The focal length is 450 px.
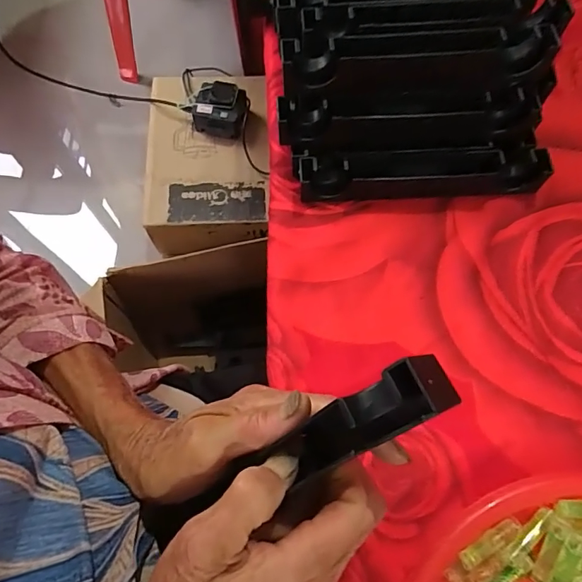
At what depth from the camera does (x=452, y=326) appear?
341 mm

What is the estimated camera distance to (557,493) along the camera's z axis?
27.0 cm

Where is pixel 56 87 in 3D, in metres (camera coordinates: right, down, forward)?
(-0.600, -0.519, 1.154)

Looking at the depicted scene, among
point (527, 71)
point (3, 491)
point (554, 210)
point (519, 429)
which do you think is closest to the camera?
point (3, 491)

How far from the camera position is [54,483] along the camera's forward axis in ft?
0.733

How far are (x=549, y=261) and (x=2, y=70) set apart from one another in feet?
4.150

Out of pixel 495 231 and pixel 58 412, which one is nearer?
pixel 58 412

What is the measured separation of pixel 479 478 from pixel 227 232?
1.877 feet

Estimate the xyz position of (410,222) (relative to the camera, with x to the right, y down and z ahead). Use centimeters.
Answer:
(10.0, -5.7, 37.7)

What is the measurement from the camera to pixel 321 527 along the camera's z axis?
200 mm

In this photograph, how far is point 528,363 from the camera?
33.0cm

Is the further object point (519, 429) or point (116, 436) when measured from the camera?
point (519, 429)

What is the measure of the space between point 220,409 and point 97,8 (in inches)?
56.42

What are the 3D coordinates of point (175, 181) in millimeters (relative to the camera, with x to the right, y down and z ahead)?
(-197, -186, 769)

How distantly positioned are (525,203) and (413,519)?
267 millimetres

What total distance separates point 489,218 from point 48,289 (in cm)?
34.8

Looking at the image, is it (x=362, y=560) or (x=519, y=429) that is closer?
(x=362, y=560)

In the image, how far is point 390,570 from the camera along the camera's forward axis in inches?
10.82

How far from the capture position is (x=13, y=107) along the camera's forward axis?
47.54 inches

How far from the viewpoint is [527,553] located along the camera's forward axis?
0.879 ft

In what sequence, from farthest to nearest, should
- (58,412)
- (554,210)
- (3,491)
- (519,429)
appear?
(554,210) → (519,429) → (58,412) → (3,491)

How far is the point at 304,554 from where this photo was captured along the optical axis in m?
0.191

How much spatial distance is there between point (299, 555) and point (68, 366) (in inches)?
7.49
